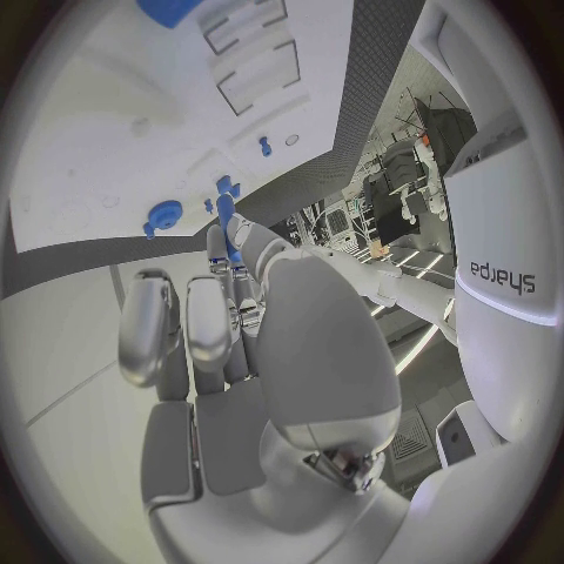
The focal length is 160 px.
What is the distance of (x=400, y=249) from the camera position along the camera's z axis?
2788mm

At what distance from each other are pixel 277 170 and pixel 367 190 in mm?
1835

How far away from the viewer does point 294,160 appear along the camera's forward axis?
0.841ft

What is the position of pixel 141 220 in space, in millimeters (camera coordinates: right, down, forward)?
(-225, -81, 200)

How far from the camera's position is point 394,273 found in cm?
41.5

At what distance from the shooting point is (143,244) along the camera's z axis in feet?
0.913

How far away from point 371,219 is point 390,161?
1565mm

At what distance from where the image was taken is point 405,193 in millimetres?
1738

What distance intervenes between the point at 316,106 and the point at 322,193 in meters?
0.408

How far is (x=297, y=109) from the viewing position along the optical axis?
0.147 meters

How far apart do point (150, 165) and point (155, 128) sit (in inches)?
1.76

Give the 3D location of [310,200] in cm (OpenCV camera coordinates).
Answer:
(12.7, -24.2, 56.1)

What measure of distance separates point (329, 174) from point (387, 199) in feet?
7.520

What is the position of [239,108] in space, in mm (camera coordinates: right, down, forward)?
(-35, -129, 113)

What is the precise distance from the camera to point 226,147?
0.167 meters

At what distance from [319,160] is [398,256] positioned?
3536 mm

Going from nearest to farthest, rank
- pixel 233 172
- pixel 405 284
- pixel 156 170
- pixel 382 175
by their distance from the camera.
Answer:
pixel 156 170
pixel 233 172
pixel 405 284
pixel 382 175

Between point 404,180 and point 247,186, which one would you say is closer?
point 247,186

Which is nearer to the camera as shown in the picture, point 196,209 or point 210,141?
point 210,141

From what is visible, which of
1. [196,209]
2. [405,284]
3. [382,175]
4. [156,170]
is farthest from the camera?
[382,175]

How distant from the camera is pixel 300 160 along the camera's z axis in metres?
0.264

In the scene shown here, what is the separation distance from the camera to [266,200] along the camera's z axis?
0.404 meters
